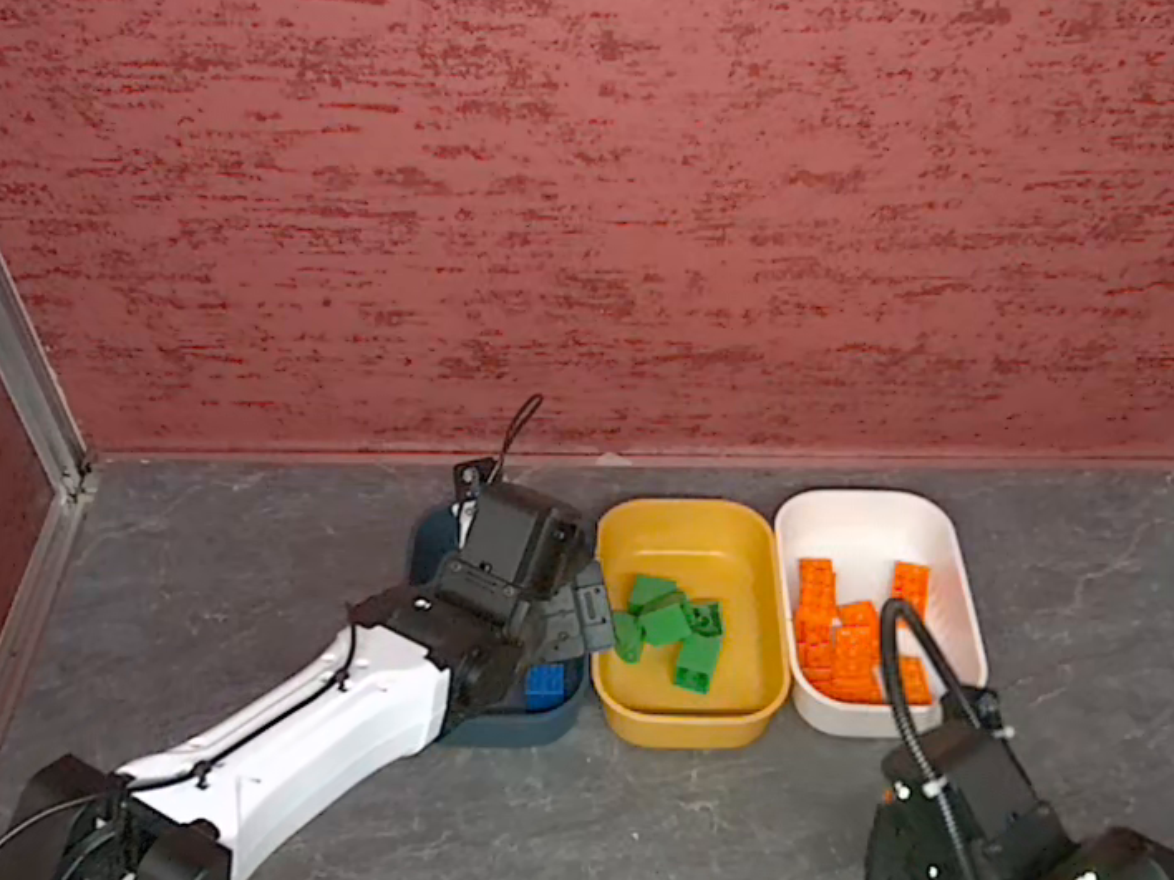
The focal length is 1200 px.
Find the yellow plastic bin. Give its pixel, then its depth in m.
(722, 552), 1.139 m
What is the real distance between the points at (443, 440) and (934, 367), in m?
0.503
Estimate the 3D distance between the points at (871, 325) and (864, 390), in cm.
8.2
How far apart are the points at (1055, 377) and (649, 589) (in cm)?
46.1
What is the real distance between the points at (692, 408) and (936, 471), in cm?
26.2
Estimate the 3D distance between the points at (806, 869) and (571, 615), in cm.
30.7
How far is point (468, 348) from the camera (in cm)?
116.1
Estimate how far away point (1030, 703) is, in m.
1.058
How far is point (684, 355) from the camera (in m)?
1.162
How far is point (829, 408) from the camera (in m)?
1.215
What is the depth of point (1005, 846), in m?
0.636
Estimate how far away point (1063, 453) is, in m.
1.276
